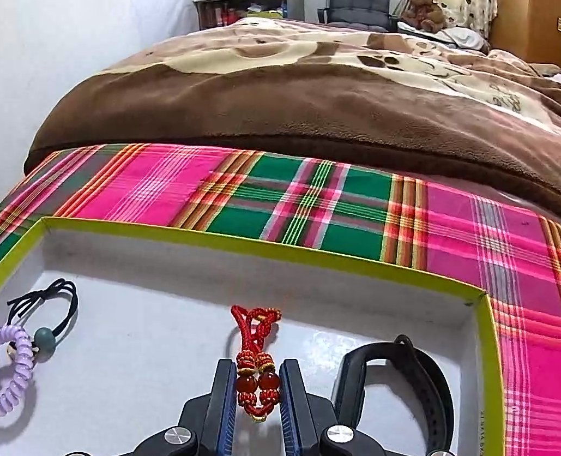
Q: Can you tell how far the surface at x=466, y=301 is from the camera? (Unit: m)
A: 0.144
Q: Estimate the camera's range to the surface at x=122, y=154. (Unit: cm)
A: 32.2
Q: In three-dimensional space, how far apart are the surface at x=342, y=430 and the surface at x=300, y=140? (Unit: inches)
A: 21.0
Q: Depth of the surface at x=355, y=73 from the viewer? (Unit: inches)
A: 27.4
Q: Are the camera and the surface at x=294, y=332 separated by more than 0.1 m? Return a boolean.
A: True
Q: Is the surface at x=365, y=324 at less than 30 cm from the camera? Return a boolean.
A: True
